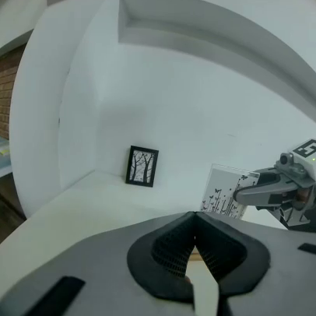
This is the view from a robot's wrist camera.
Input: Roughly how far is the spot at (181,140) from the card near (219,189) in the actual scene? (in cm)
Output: 32.3 cm
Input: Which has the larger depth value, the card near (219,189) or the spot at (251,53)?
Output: The spot at (251,53)
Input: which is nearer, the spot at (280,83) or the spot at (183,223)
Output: The spot at (183,223)
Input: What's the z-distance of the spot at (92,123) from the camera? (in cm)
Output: 45.3 cm
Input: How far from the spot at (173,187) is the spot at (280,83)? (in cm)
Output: 76.4 cm
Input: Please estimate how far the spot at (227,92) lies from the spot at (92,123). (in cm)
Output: 55.4 cm
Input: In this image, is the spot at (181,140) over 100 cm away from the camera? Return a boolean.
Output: False
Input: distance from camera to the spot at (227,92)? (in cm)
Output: 38.8 cm
